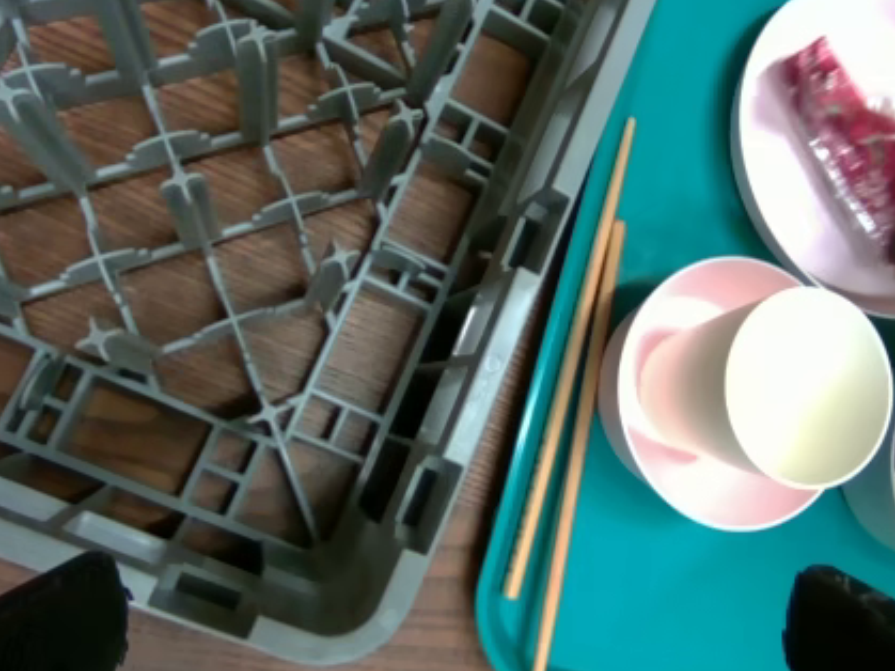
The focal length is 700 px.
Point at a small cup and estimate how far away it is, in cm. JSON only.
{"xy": [767, 383], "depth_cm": 26.2}
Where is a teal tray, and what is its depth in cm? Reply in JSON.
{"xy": [667, 661], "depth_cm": 33.4}
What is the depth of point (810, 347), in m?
0.27
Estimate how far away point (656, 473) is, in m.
0.33
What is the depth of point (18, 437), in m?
0.26
